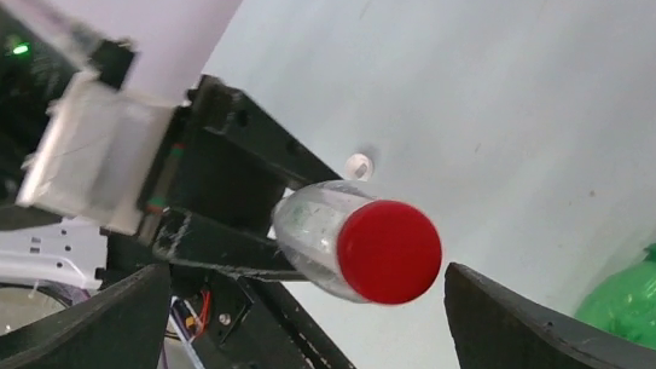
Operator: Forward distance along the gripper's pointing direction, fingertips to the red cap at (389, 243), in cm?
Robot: roughly 0.5 cm
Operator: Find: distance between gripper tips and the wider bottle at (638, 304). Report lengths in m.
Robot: roughly 0.256 m
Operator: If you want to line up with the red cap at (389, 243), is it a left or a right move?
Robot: right
